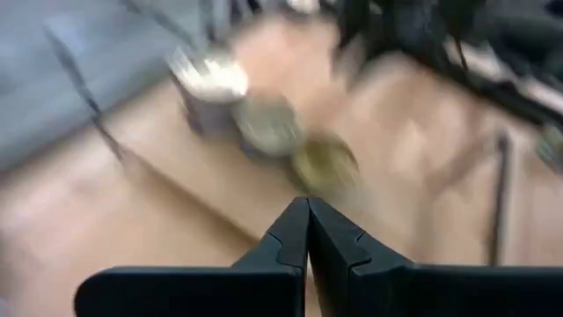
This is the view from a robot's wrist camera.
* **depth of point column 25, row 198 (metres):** 0.347
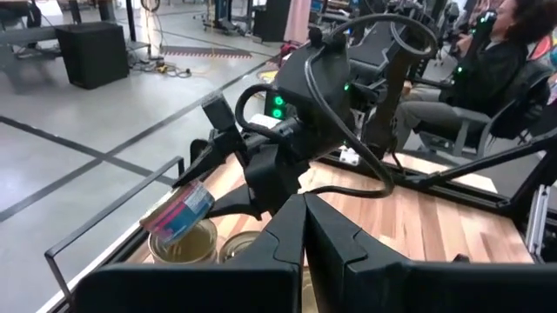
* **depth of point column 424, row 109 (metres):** 1.711
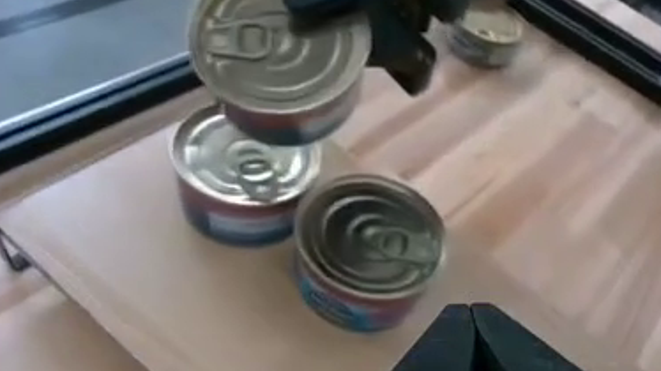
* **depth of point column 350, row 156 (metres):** 0.480
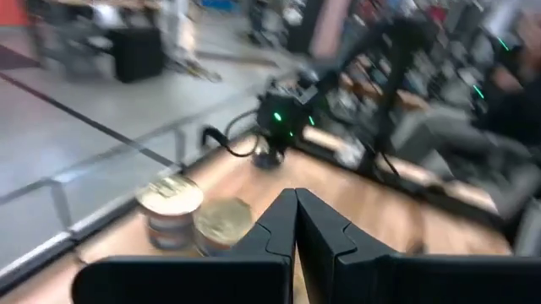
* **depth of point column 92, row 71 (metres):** 3.580
